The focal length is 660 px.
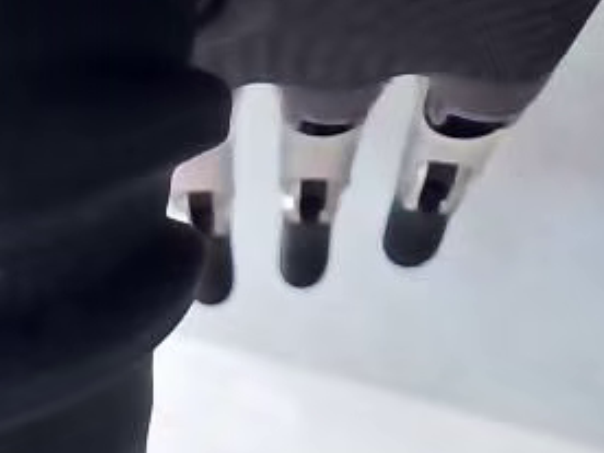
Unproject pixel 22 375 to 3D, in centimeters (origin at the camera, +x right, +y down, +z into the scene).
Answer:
(-2.5, 1.3, 5.7)

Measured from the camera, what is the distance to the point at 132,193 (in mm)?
63

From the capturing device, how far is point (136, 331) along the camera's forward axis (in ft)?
0.20

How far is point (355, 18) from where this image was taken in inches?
3.04

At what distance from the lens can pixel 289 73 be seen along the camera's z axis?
86 millimetres

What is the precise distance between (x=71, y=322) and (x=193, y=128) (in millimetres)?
21

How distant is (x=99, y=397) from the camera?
67 millimetres

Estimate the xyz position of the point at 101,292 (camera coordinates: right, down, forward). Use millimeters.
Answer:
(-19, 6, 61)

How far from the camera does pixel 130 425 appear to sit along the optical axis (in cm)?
7.8

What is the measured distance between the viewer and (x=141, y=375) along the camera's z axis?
0.07 meters

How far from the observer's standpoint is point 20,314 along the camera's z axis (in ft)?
0.19

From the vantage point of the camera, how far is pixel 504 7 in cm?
8.2

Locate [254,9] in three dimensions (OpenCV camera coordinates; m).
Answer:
(-0.005, -0.021, 0.071)
